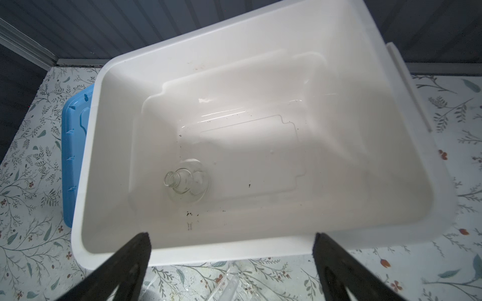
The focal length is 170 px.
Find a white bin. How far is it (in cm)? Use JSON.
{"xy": [277, 95], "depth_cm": 32.0}
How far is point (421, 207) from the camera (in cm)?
11.9
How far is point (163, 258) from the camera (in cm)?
14.5
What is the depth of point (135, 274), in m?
0.081
